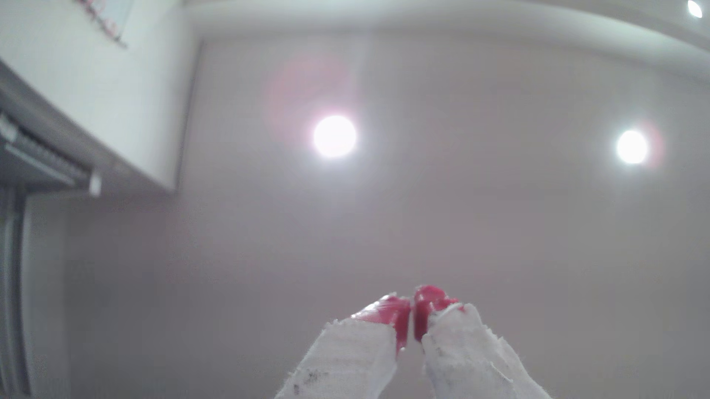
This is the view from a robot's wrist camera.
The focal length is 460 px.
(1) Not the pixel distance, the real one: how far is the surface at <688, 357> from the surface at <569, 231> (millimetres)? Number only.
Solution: 488
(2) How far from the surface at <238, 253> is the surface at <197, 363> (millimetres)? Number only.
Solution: 238
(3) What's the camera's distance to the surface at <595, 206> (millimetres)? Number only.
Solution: 819
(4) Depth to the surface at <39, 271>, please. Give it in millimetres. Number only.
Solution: 799
